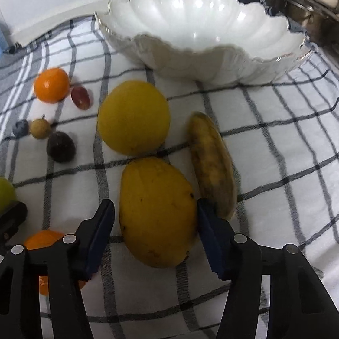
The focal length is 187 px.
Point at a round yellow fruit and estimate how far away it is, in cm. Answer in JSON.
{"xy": [132, 117], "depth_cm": 11.8}
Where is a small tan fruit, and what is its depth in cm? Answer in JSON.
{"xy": [40, 127], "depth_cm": 16.0}
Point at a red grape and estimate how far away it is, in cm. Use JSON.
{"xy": [81, 97], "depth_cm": 18.0}
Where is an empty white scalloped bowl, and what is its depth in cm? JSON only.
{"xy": [210, 66], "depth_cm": 13.8}
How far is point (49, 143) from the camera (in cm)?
14.6
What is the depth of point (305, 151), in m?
0.148
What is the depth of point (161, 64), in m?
0.157
